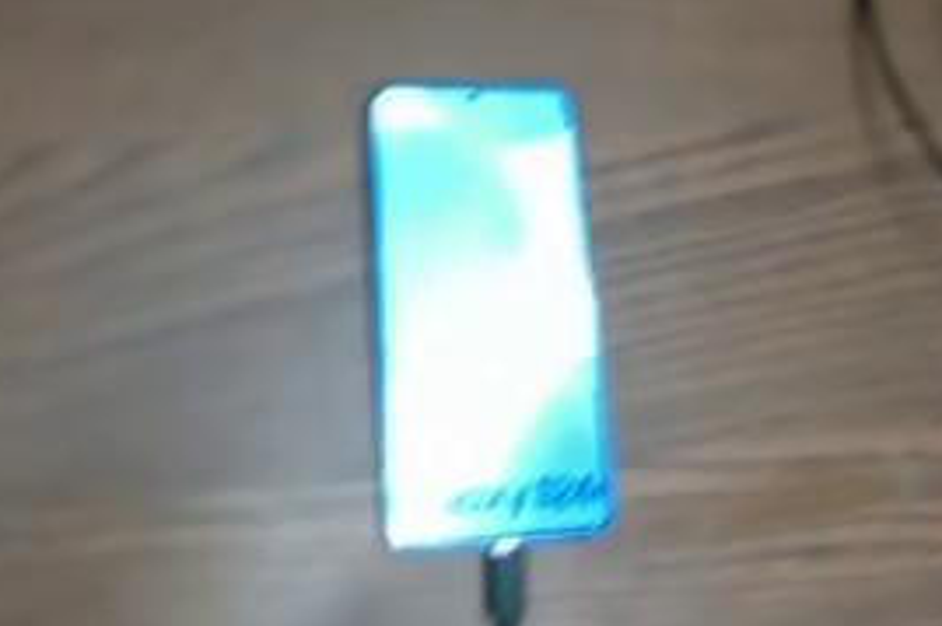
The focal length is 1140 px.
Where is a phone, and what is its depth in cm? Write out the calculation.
Pixel: (485, 271)
Opposite edges: (476, 84), (501, 545)
Span in pixels = √((501 - 476)² + (545 - 84)²) = 462 px
True span ≈ 15.9 cm
Depth = focal length × true span / span in pixels = 1140 × 15.9 / 462 = 39.2 cm
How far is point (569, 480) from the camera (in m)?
0.372
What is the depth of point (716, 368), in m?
0.406
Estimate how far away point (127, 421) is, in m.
0.355
